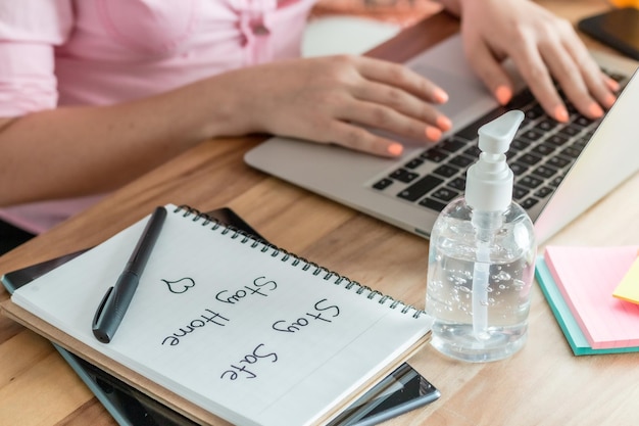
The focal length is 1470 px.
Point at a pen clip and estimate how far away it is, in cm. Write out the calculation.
Position in the image: (99, 317)
Edge pixels: (98, 339), (109, 287)
Size in pixels = sqrt((109 - 98)**2 + (339 - 287)**2) = 53 px
Real size ~ 3.5 cm
Depth = focal length * real size / size in pixels = 1470 * 3.5 / 53 = 97.1 cm
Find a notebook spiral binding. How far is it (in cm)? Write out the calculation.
Position in the image: (296, 259)
Edge pixels: (176, 208), (421, 315)
Size in pixels = sqrt((421 - 176)**2 + (315 - 208)**2) = 267 px
Real size ~ 18.9 cm
Depth = focal length * real size / size in pixels = 1470 * 18.9 / 267 = 104.1 cm
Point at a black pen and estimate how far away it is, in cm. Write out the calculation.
Position in the image: (127, 282)
Edge pixels: (98, 339), (163, 207)
Size in pixels = sqrt((163 - 98)**2 + (339 - 207)**2) = 147 px
Real size ~ 9.9 cm
Depth = focal length * real size / size in pixels = 1470 * 9.9 / 147 = 99.0 cm
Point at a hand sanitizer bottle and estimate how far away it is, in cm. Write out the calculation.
Position in the image: (483, 257)
Edge pixels: (473, 360), (499, 116)
Size in pixels = sqrt((499 - 473)**2 + (360 - 116)**2) = 245 px
Real size ~ 16.3 cm
Depth = focal length * real size / size in pixels = 1470 * 16.3 / 245 = 97.8 cm
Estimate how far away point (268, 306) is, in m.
0.990
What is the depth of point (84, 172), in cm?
130.6
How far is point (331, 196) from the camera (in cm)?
116.3
